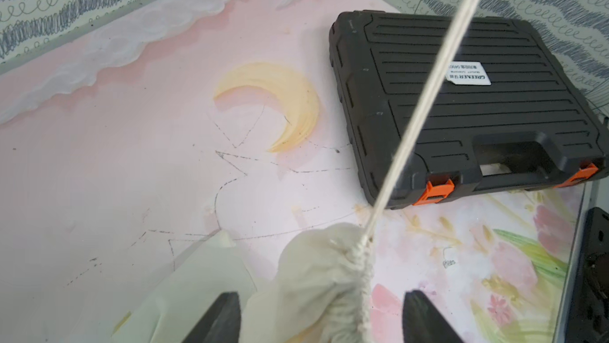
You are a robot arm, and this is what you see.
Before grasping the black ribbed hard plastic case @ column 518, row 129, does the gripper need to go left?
no
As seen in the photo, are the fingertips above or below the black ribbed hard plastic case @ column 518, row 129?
In the photo, the fingertips are below the black ribbed hard plastic case @ column 518, row 129.
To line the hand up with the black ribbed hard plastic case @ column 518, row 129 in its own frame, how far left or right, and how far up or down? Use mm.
It's 260 mm to the right and 81 mm down in the gripper's frame.
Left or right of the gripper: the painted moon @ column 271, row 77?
It's left for the painted moon @ column 271, row 77.
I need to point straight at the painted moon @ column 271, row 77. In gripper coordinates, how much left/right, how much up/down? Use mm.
The in-plane displacement from the gripper axis to the painted moon @ column 271, row 77 amounts to 76 mm to the left and 42 mm down.
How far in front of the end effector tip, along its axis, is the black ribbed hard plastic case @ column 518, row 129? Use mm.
294 mm along the approach axis.
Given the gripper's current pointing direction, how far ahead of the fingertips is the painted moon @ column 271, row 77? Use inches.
About 15.3 in along the axis.
